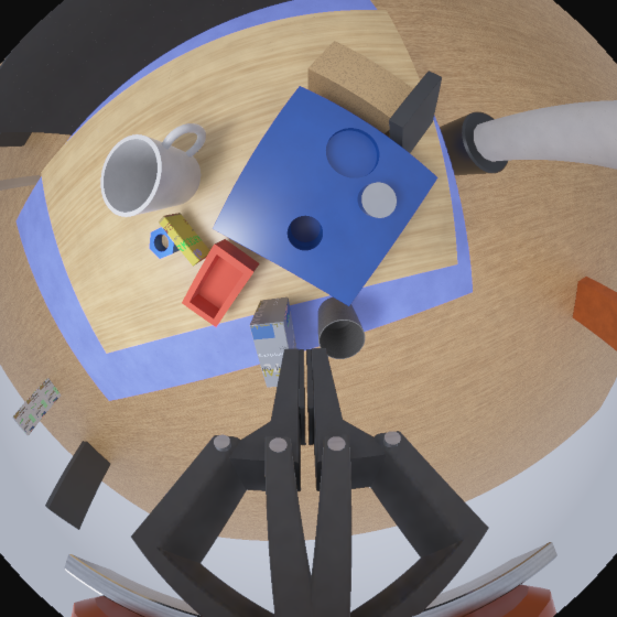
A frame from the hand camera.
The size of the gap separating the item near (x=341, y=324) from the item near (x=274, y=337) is 3.4 cm.
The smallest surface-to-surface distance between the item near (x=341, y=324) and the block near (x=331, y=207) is 1.5 cm.
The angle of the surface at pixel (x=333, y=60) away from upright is 90 degrees.
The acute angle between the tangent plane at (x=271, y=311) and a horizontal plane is 90 degrees.
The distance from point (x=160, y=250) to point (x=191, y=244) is 5.9 cm.
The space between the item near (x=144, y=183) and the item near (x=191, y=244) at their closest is 0.8 cm.
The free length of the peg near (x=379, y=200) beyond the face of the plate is 1.8 cm.
